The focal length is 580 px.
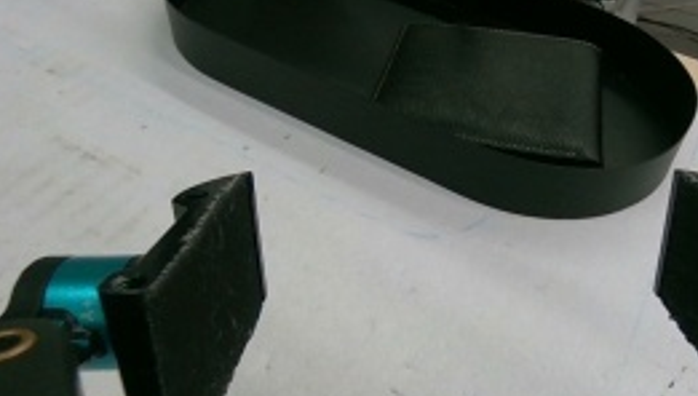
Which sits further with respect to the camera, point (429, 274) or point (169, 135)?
point (169, 135)

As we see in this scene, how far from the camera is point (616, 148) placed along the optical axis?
11.11 inches

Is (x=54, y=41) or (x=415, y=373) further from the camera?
(x=54, y=41)

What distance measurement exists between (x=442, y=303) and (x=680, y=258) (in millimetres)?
120

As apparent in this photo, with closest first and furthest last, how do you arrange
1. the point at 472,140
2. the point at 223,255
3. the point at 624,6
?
the point at 223,255, the point at 472,140, the point at 624,6

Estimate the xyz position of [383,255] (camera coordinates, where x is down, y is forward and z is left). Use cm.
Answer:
(2.3, 23.0, -1.4)

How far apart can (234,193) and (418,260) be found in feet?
0.448

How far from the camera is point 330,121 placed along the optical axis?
276mm

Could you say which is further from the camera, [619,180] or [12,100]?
[12,100]

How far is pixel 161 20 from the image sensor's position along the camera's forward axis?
0.356m

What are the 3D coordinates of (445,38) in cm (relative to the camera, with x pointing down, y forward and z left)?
(-8.7, 32.1, -5.4)

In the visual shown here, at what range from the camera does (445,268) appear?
225 millimetres

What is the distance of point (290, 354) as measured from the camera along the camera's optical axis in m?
0.198

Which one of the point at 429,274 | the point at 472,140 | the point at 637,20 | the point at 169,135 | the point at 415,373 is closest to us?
the point at 415,373

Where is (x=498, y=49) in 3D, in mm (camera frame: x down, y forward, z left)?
(-80, 311, -81)

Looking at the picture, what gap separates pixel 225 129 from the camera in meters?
0.285

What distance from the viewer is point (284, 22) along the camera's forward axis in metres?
0.361

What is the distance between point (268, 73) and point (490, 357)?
0.547ft

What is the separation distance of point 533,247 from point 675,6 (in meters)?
2.006

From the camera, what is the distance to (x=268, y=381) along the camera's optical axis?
19.1 cm

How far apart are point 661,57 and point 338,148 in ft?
0.587

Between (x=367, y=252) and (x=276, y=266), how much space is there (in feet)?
0.116

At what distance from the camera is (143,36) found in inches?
13.49
